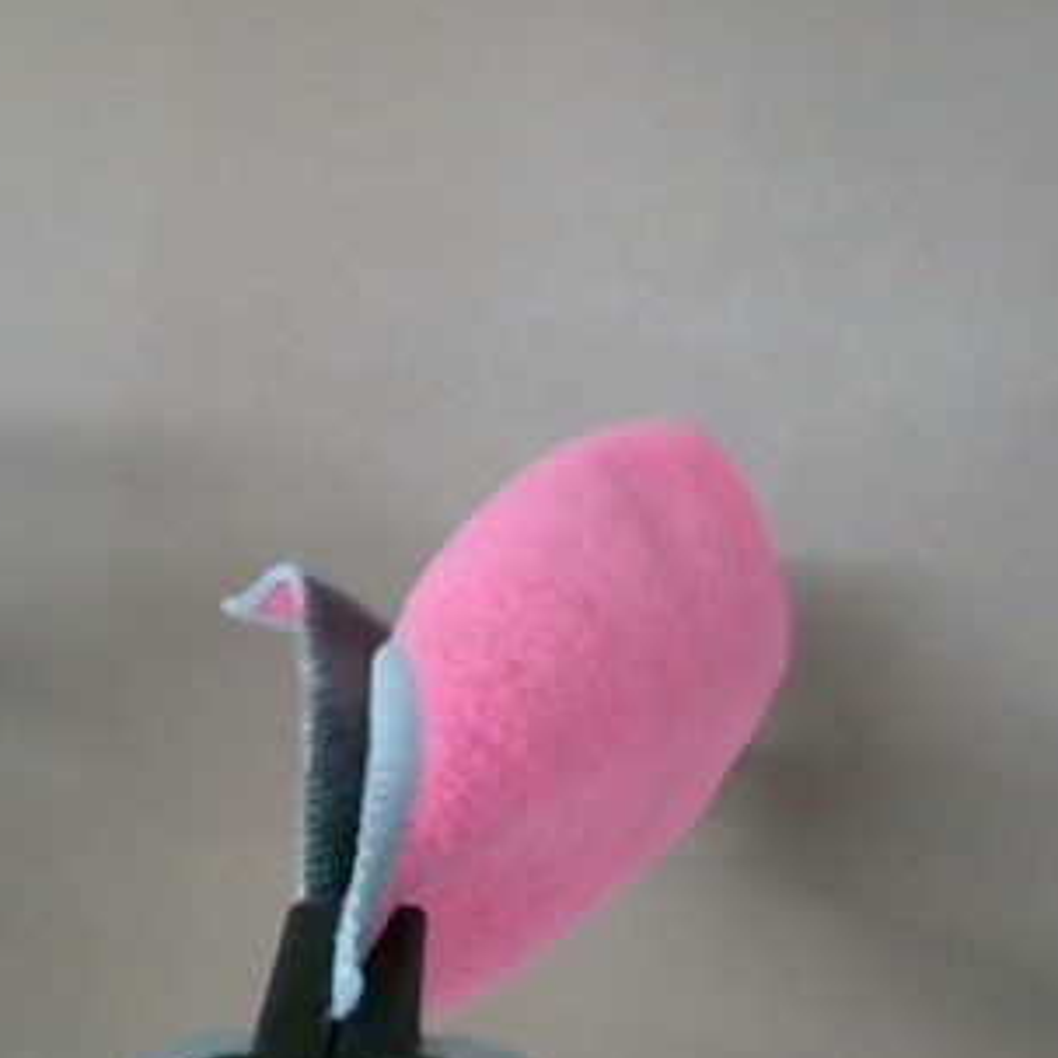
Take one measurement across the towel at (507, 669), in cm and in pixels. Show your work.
Real span ~ 5.8 cm
Edges: (452, 539), (605, 895)
Span in the image = sqrt((605 - 452)**2 + (895 - 539)**2) = 387 px
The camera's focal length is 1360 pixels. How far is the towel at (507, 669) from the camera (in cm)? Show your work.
Depth = focal length * real span / span in the image = 1360 * 5.8 / 387 = 20.4 cm
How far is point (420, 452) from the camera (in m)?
0.570
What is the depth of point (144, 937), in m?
0.607
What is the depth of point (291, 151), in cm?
60.1
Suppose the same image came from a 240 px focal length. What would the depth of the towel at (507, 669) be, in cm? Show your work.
Depth = focal length * real span / span in the image = 240 * 5.8 / 387 = 3.6 cm
